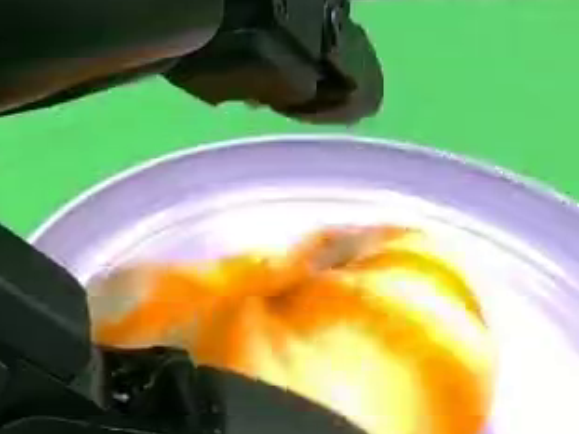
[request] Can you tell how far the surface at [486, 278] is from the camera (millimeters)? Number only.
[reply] 248
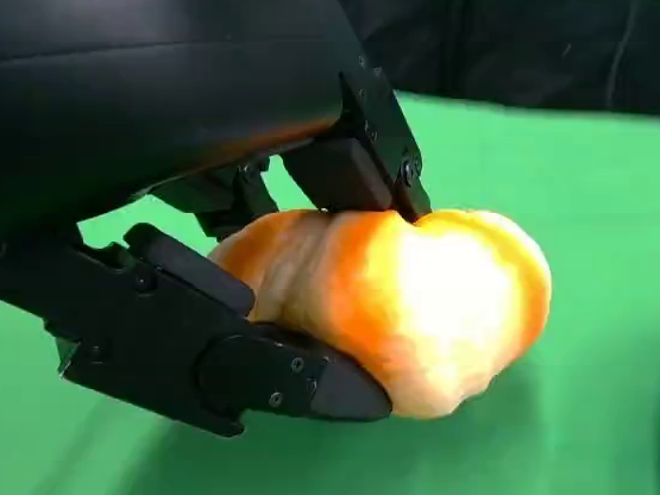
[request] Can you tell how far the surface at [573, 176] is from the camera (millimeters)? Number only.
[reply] 321
